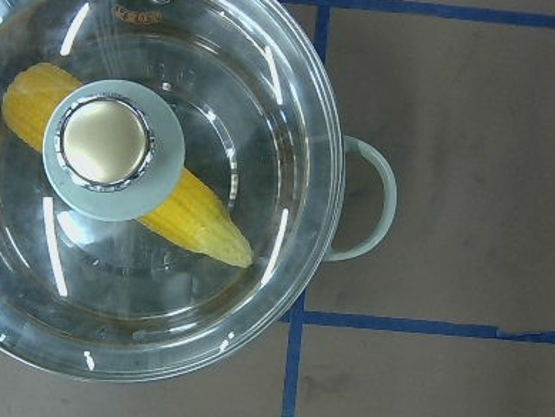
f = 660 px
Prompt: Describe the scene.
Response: A pot with a clear lid sits on a grey-brown surface marked with lines of blue tape. A yellow ear of corn is visible through the lid, partly hidden by the round knob. A pale, rounded handle sticks out from the pot's right side.

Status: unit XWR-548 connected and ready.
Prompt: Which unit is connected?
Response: The connected unit is XWR-548.

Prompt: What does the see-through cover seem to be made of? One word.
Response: Glass

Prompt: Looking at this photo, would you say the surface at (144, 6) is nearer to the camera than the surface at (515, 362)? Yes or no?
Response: Yes

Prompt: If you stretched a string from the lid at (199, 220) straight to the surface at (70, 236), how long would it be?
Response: Approx. 9.3 cm

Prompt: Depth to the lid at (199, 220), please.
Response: Approx. 40.6 cm

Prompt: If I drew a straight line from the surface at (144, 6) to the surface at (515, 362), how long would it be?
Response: Approx. 37.0 cm

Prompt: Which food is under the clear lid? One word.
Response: Corn

